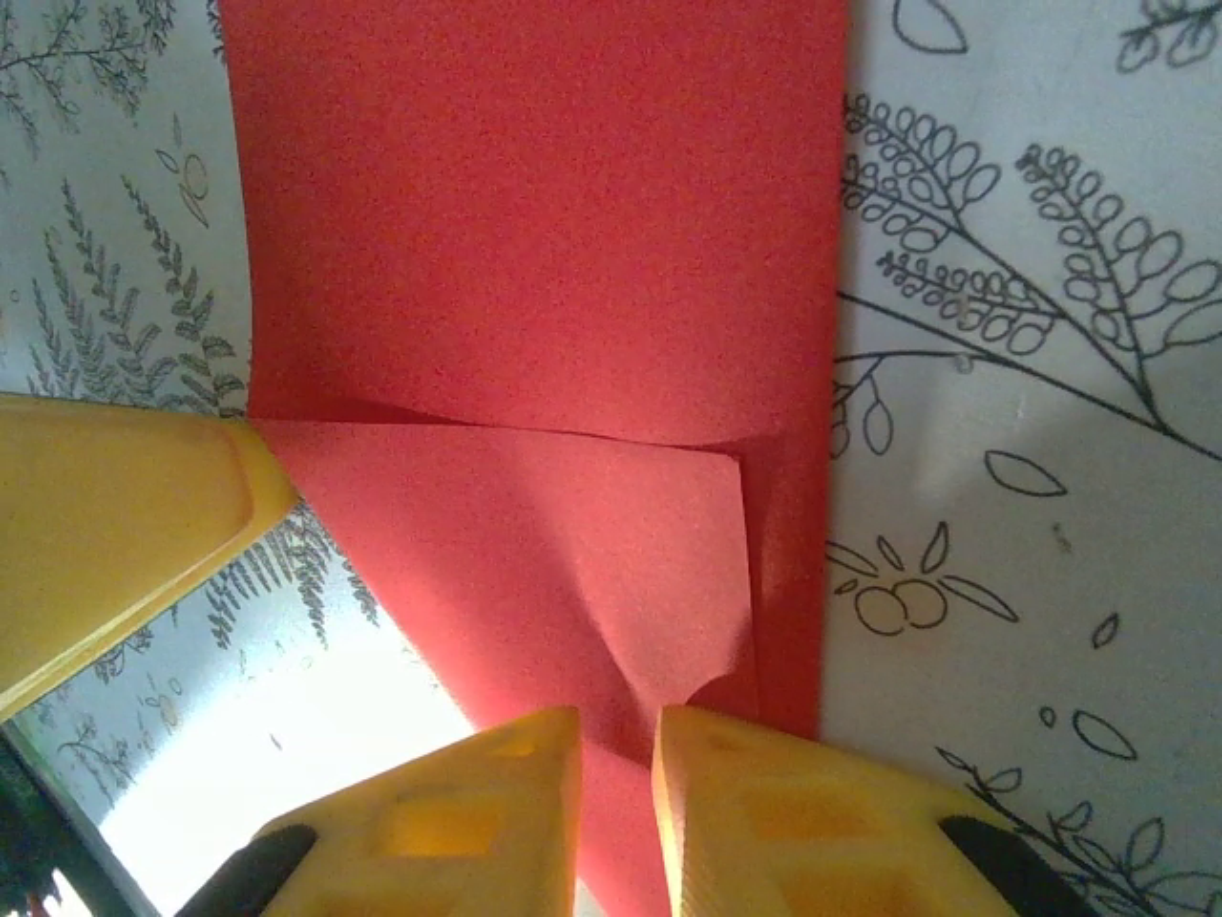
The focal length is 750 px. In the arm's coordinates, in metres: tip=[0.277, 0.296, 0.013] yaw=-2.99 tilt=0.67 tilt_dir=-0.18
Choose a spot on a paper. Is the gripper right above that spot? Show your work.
Paper: pixel (554, 568)
Going straight down, the gripper lands at: (635, 733)
Offset right in the image ≈ -0.011 m
Offset up in the image ≈ 0.021 m
Image right, in the arm's axes = (cos(yaw), sin(yaw)) = (cos(-2.99), sin(-2.99)) = (-0.989, -0.151)
Image up, in the arm's axes = (-sin(yaw), cos(yaw)) = (0.151, -0.989)
Move = offset right · image right + offset up · image up = -0.011 · (-0.989, -0.151) + 0.021 · (0.151, -0.989) = (0.014, -0.019) m
Target = tip + move = (0.277, 0.296) + (0.014, -0.019) = (0.291, 0.277) m
Distance to move = √(0.014² + (-0.019)²) = 0.024 m
Lined up (within 0.02 m)? 0.024 ≥ 0.02, so no
